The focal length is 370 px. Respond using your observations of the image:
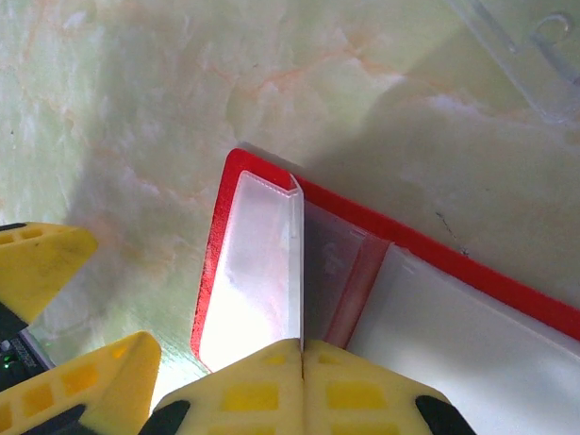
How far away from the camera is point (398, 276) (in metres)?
0.112

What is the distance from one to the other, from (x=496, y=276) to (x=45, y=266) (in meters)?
0.220

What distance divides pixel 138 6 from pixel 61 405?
179 millimetres

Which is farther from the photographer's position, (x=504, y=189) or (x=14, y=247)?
(x=14, y=247)

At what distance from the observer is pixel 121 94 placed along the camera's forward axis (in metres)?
0.203

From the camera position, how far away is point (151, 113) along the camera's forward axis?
187 mm

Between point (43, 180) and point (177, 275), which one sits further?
point (43, 180)

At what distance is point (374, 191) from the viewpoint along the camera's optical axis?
117mm

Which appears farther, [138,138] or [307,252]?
[138,138]

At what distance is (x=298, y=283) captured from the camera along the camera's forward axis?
0.133 metres

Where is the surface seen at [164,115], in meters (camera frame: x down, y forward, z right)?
(-0.050, 0.181, -0.062)

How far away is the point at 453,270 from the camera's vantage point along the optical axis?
0.103 m

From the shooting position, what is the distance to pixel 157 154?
187 millimetres

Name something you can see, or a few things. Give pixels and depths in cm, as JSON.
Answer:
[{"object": "wallet", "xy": [445, 257], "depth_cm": 10.4}, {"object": "single card", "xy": [294, 242], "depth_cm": 13.4}]

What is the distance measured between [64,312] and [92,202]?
111 mm

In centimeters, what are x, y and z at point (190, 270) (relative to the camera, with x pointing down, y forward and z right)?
(2.6, 18.2, -4.9)

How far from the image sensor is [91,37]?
0.707ft

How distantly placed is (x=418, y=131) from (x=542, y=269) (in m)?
0.049
